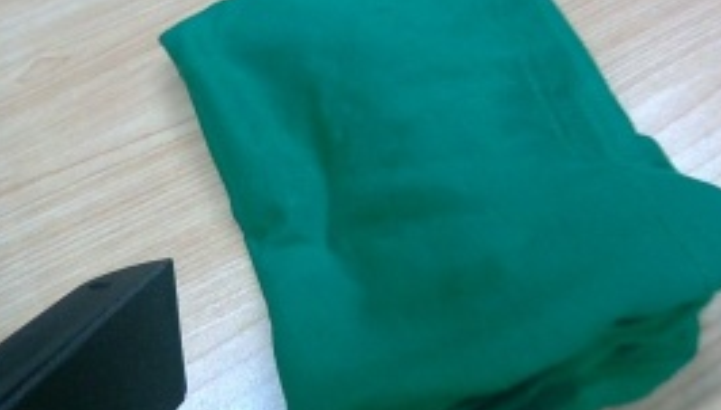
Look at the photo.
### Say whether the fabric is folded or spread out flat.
The fabric is folded.

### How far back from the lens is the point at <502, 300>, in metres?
0.113 m.

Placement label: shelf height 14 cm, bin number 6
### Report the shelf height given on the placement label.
The shelf height is 14 cm.

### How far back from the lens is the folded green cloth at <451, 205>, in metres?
0.128 m.

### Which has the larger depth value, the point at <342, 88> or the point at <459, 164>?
The point at <342, 88>.

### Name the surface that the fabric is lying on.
The fabric is lying on a light surface with a wood-grain pattern.

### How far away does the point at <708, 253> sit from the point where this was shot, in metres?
0.111 m.

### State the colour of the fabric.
The fabric is green.

